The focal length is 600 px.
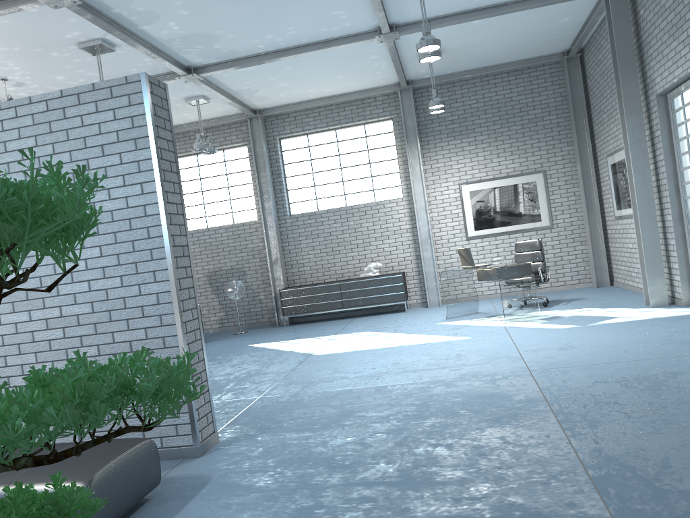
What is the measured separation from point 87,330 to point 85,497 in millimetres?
3618

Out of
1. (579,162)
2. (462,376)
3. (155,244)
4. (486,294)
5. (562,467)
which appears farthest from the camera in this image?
(486,294)

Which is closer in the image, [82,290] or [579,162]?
[82,290]

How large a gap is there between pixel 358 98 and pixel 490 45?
105 inches

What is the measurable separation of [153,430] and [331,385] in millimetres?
1888

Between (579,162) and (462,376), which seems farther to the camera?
(579,162)

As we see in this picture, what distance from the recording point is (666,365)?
450cm

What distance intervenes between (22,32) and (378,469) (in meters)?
6.03

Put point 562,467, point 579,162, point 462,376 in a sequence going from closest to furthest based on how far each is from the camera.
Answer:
point 562,467 → point 462,376 → point 579,162

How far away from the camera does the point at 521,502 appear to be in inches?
102

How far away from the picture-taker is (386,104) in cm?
1083

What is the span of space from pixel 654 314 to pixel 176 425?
541 cm

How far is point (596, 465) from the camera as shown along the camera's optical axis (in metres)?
2.87

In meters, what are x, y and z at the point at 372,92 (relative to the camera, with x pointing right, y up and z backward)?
(0.50, 2.97, -10.65)

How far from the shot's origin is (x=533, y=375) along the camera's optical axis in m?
4.76

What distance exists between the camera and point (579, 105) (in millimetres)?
10032

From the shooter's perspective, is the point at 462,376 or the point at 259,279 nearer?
the point at 462,376

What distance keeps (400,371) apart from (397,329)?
9.26ft

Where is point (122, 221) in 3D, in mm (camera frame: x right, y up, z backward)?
(-1452, 244, -3895)

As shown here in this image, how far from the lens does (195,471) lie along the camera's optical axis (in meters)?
3.60

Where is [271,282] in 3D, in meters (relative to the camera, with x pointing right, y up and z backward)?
(-1.35, -0.44, -11.03)

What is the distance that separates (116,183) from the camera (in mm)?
3895

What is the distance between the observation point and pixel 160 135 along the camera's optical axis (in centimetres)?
393
